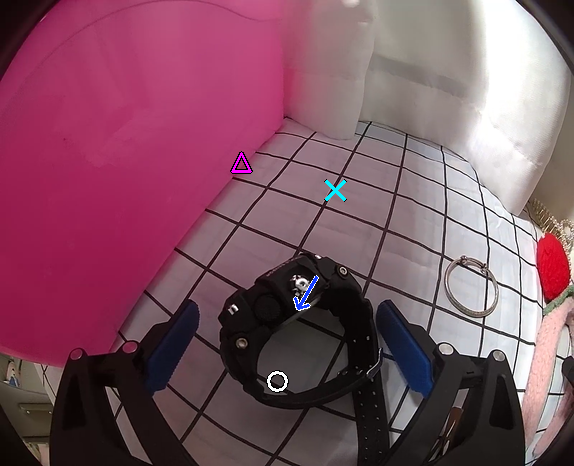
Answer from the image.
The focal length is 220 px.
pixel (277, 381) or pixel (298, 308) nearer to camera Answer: pixel (298, 308)
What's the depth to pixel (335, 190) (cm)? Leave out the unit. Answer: 16
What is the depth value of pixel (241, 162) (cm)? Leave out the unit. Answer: 18
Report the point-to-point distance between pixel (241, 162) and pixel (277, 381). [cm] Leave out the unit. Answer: 17
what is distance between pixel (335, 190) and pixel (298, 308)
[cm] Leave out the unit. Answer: 11
